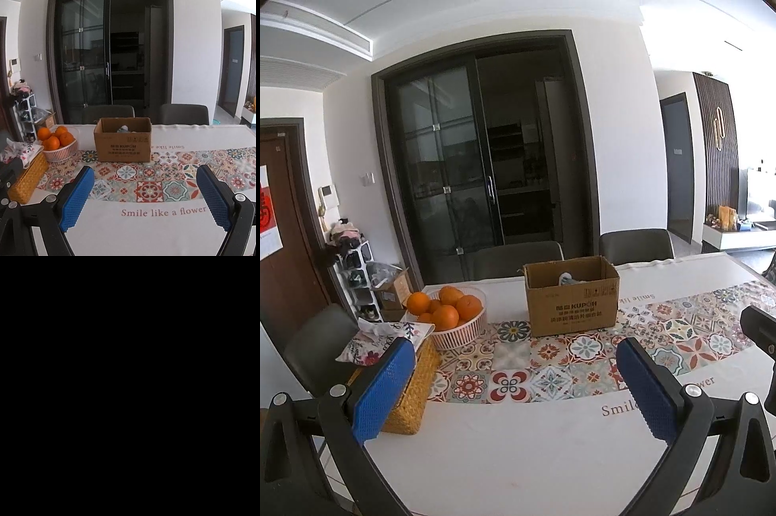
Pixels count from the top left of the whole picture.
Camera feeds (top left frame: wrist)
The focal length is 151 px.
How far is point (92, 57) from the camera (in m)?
1.618
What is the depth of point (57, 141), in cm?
59.6
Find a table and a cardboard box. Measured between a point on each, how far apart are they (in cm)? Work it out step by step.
Table: at (227, 134), depth ≈ 86.8 cm
Cardboard box: at (123, 145), depth ≈ 59.9 cm
Offset across the image ≈ 62.7 cm
Depth offset = 86.8 − 59.9 = 26.9 cm
Distance = √(offset across the image² + depth offset²) = √(62.7² + 26.9²) = 68.2 cm
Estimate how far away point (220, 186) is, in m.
0.085
